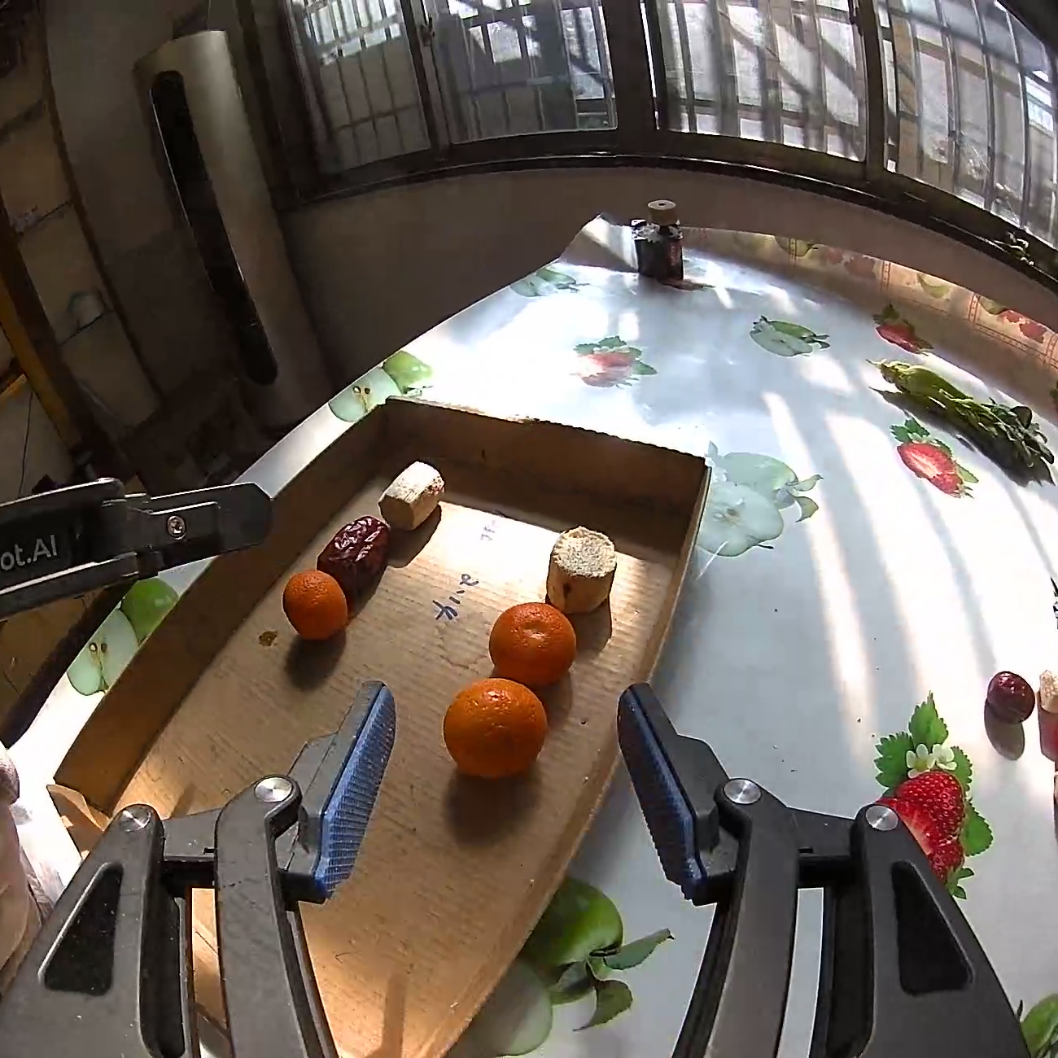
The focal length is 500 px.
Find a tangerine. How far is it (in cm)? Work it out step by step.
Pixel: (495, 721)
Endpoints: (443, 728), (546, 728)
Apparent span = 546 - 443 = 103 px
Actual span ≈ 3.5 cm
Distance from the camera = focal length · actual span / apparent span = 500 · 3.5 / 103 = 17.0 cm
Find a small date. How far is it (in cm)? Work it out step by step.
Pixel: (355, 556)
Endpoints: (337, 531), (380, 573)
Apparent span = √((380 - 337)² + (573 - 531)²) = 60 px
Actual span ≈ 3.0 cm
Distance from the camera = focal length · actual span / apparent span = 500 · 3.0 / 60 = 25.0 cm
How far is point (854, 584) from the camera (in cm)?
20.2
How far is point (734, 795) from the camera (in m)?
0.07
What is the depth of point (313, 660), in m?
0.22
